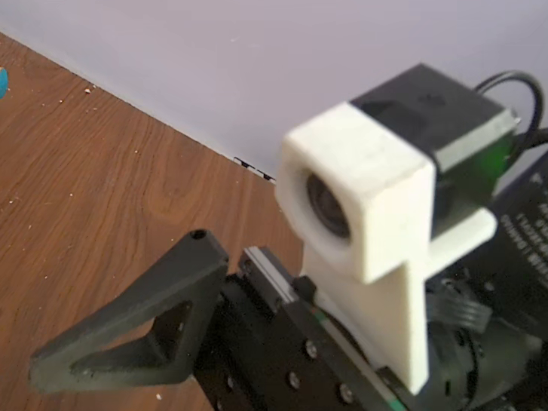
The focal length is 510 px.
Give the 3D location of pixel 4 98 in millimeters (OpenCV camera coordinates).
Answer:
(-253, -93, 427)

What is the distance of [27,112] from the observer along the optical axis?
1.413ft

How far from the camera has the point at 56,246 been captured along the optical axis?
364 mm

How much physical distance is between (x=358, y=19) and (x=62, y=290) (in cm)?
38.5

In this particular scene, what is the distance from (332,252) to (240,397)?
0.085 m

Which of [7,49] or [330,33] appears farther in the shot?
[330,33]

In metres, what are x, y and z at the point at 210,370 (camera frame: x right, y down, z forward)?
(-0.027, 0.061, 0.208)

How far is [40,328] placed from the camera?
31.9cm

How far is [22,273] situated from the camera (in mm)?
334

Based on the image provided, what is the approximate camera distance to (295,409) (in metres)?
0.181

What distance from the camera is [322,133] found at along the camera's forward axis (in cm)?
13.4

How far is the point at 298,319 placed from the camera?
0.181 metres

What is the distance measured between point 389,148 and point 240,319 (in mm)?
94

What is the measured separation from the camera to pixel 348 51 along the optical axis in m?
0.563

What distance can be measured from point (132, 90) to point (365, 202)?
1.736ft

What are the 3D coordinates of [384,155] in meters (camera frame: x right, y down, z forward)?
(0.024, -0.011, 0.128)

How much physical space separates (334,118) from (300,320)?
0.235ft

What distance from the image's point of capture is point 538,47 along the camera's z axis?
55.7 centimetres
